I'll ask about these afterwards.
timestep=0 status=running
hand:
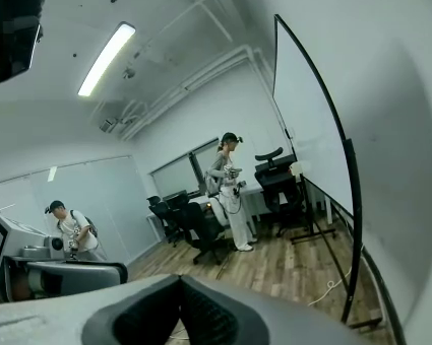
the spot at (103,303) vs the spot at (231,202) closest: The spot at (103,303).
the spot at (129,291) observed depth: 61mm.
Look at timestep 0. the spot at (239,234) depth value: 2097mm.
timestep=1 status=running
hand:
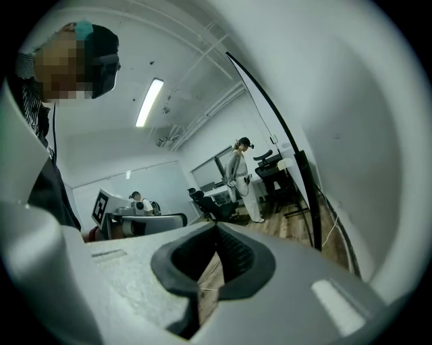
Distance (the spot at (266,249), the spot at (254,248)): 9mm.
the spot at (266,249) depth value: 59mm.
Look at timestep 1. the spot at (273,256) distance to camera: 52mm.
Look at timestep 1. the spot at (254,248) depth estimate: 62mm.
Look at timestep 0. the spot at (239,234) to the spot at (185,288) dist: 2190mm.
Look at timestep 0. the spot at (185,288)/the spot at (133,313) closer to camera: The spot at (133,313).
